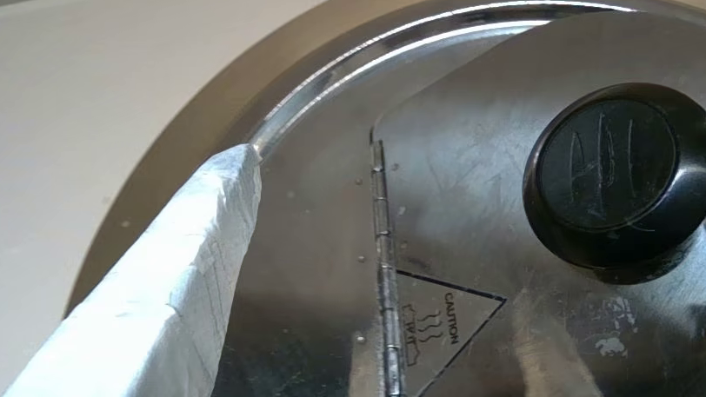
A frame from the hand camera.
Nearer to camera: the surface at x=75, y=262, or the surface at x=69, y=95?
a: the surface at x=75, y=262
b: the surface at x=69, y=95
a
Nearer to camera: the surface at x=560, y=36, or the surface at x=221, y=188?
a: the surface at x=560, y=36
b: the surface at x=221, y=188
b
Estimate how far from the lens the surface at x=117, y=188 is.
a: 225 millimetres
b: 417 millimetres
a
